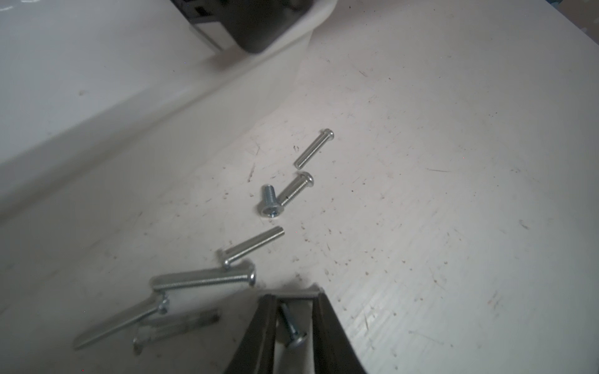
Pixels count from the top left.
Question: Which one is closer up, the box wall at (97, 97) or pixel (357, 70)?
Options: the box wall at (97, 97) | pixel (357, 70)
Answer: the box wall at (97, 97)

Question: Distance of pixel (346, 292) from the lens?
Options: 10.9 cm | 5.4 cm | 44.2 cm | 22.0 cm
Answer: 10.9 cm

Question: What depth would a depth sensor at the camera report for the short screw at (293, 326)?
Options: 2.8 cm | 5.2 cm | 9.7 cm
Answer: 9.7 cm

Question: Checking: how far is pixel (112, 77) from my camera right now?
Options: 7.2 cm | 12.0 cm | 4.3 cm
Answer: 12.0 cm

Question: Pick the farther one: pixel (450, 119) or pixel (198, 338).
Options: pixel (198, 338) | pixel (450, 119)
Answer: pixel (450, 119)

Question: Is pixel (391, 128) nearer the camera than pixel (303, 142) is?
Options: No | Yes
Answer: No

Question: I'm wondering how far the short screw at (293, 326) is from pixel (198, 338).
Options: 4.1 cm | 2.4 cm
Answer: 4.1 cm

Question: Not the pixel distance, the real one: how far is the box wall at (97, 97) from pixel (450, 119)?
Options: 103.3 cm | 39.4 cm | 24.3 cm | 63.8 cm
Answer: 24.3 cm

